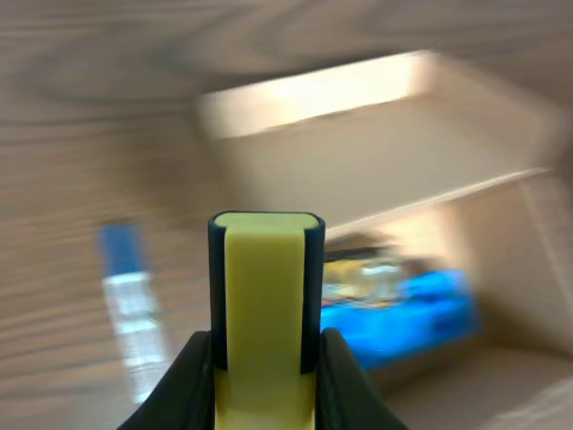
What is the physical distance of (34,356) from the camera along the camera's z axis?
26.7 centimetres

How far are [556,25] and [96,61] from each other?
482 millimetres

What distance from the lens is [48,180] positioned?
0.951 ft

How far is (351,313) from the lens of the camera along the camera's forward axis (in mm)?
301

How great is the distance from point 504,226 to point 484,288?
0.214 ft

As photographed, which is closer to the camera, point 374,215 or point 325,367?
point 325,367

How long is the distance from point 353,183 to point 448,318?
0.494 feet

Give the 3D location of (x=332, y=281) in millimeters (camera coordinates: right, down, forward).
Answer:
(34, 50, 298)

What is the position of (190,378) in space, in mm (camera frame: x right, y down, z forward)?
(-17, 29, 68)

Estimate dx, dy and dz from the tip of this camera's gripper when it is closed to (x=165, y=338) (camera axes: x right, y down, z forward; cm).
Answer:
(-8.5, 6.1, 19.7)

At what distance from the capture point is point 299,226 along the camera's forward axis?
79 mm

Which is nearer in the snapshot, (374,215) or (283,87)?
(374,215)

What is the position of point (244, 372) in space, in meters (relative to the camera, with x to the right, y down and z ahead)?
(-0.009, 0.032, 0.079)

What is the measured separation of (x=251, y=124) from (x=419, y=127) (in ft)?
0.452

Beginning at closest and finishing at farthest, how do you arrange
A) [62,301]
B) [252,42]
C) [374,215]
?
[374,215]
[62,301]
[252,42]

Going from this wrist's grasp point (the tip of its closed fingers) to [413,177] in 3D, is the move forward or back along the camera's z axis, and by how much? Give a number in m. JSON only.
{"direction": "forward", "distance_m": 0.176}

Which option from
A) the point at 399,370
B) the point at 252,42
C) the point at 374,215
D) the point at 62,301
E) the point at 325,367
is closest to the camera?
the point at 325,367

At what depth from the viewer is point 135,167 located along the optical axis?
12.14 inches

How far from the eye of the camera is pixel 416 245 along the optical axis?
355 millimetres

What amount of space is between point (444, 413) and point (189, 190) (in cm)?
24.4

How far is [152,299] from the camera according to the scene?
0.294 m

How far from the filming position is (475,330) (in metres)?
0.342

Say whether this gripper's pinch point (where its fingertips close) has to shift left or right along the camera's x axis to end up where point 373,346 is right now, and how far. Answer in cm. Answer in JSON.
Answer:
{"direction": "right", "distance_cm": 7.4}

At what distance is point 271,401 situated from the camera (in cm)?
8.0

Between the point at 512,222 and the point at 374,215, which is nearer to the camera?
the point at 374,215

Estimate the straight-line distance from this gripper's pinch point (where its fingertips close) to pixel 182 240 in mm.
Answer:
227

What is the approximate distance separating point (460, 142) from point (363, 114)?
8.4 centimetres
